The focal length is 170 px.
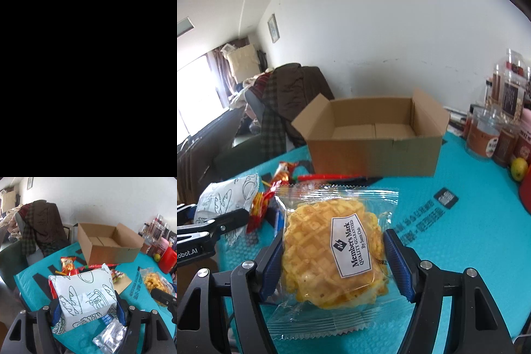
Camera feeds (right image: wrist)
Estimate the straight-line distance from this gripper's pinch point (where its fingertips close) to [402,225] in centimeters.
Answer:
13.2

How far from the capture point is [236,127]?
39.66 inches

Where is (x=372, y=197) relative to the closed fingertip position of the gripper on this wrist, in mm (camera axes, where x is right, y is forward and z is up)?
(27, 16, 25)

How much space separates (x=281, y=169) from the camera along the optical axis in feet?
1.009

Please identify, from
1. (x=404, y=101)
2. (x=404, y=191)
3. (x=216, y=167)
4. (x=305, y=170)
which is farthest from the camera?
(x=216, y=167)

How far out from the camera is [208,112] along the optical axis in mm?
2286

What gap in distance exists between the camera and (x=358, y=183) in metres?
0.297

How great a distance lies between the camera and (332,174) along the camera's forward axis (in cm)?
31.0

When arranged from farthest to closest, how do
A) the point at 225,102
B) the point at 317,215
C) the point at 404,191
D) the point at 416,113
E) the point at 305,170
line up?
the point at 225,102 > the point at 416,113 > the point at 305,170 > the point at 404,191 > the point at 317,215

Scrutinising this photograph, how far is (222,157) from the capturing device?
0.780 meters

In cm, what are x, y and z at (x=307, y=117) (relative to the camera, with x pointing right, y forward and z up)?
(-8.9, 30.2, 11.8)

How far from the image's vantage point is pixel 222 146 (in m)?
0.841

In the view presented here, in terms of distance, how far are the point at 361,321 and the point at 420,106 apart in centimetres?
41.1

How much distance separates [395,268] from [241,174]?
15.96 inches

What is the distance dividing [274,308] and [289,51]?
1906mm

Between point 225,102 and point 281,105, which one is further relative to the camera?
point 225,102

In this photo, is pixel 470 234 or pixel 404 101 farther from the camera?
pixel 404 101

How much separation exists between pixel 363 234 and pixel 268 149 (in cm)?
77.8

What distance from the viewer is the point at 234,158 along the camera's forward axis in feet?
2.714

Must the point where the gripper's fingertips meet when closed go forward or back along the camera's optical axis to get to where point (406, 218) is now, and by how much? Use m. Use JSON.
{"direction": "forward", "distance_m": 0.108}

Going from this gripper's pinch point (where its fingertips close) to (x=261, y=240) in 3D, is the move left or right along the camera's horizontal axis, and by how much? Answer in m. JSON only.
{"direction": "left", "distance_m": 0.134}

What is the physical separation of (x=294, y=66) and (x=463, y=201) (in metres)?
0.945

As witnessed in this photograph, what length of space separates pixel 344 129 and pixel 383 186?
245 mm

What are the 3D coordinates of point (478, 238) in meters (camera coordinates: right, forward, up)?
(0.190, 0.189, -0.088)

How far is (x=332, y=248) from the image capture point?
3.57 inches

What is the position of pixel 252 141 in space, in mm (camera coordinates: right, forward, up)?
(-603, 858, 221)
